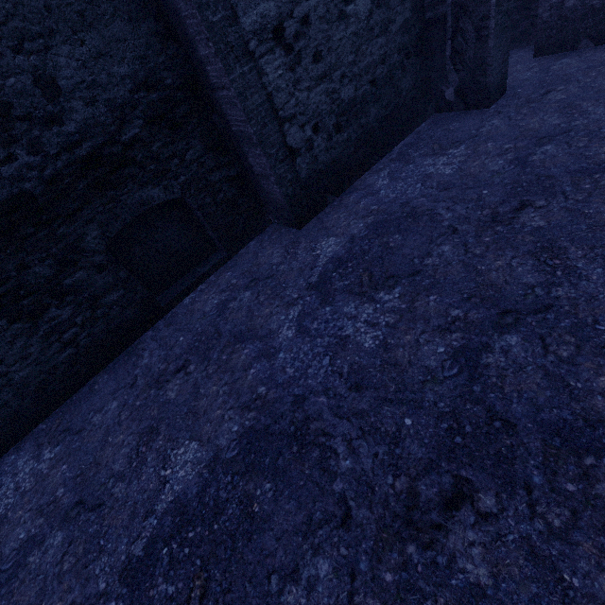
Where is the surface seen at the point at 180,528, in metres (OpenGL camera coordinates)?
(-1.06, -1.96, -2.61)

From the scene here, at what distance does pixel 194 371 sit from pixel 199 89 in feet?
12.8

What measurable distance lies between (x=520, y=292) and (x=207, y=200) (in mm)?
4398

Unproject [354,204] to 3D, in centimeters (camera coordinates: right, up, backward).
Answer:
(89, 166, -514)

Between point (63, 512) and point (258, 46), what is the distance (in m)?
5.83

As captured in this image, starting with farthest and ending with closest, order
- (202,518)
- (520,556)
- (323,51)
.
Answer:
(323,51)
(202,518)
(520,556)

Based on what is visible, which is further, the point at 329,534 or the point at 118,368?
the point at 118,368

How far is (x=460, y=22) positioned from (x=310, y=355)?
241 inches

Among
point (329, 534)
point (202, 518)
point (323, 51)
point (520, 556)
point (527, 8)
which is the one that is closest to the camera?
point (520, 556)

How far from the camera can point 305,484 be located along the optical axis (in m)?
2.47

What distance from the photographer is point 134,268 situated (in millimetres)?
4879

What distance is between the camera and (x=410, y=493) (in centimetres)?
216

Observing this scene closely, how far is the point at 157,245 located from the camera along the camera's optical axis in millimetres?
4969

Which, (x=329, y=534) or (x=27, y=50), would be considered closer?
(x=329, y=534)

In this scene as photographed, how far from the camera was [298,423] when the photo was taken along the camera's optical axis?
2855mm

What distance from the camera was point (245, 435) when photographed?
9.78 feet

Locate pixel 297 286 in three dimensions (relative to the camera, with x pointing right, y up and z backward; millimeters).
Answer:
(-73, 218, -4234)

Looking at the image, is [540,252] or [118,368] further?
[118,368]

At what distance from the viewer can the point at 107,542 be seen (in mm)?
2783

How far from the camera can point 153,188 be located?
169 inches

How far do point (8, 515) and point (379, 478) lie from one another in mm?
4232

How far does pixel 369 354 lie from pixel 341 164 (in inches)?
146

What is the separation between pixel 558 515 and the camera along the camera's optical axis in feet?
5.96
